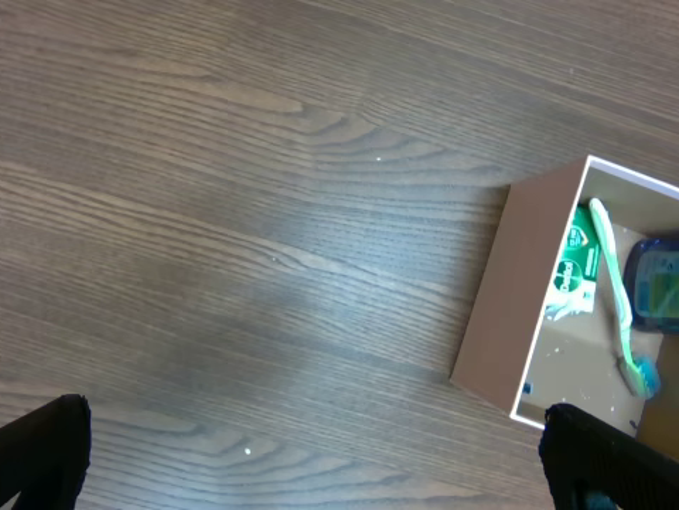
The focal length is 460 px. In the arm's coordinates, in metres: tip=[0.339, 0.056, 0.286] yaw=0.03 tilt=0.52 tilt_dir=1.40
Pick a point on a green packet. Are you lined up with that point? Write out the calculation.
Green packet: pixel (570, 288)
Where the gripper would land: (276, 315)
Error right in the image ≈ 0.244 m
Error up in the image ≈ 0.026 m
Image right, in the arm's axes = (cos(yaw), sin(yaw)) = (cos(0.03), sin(0.03)) = (1.000, 0.030)
Image up, in the arm's axes = (-sin(yaw), cos(yaw)) = (-0.030, 1.000)
Move = error right · image right + error up · image up = 0.244 · (1.000, 0.030) + 0.026 · (-0.030, 1.000) = (0.243, 0.033) m
New position = tip + move = (0.339, 0.056) + (0.243, 0.033) = (0.582, 0.089) m
Distance to move = √(0.243² + 0.033²) = 0.245 m
Lined up (within 0.02 m)? 0.245 ≥ 0.02, so no
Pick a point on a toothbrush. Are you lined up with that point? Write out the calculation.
Toothbrush: pixel (637, 367)
Where the gripper would land: (276, 315)
Error right in the image ≈ 0.318 m
Error up in the image ≈ -0.045 m
Image right, in the arm's axes = (cos(yaw), sin(yaw)) = (cos(0.03), sin(0.03)) = (1.000, 0.030)
Image up, in the arm's axes = (-sin(yaw), cos(yaw)) = (-0.030, 1.000)
Move = error right · image right + error up · image up = 0.318 · (1.000, 0.030) + (-0.045) · (-0.030, 1.000) = (0.319, -0.035) m
New position = tip + move = (0.339, 0.056) + (0.319, -0.035) = (0.658, 0.021) m
Distance to move = √(0.319² + (-0.035)²) = 0.321 m
Lined up (within 0.02 m)? 0.321 ≥ 0.02, so no
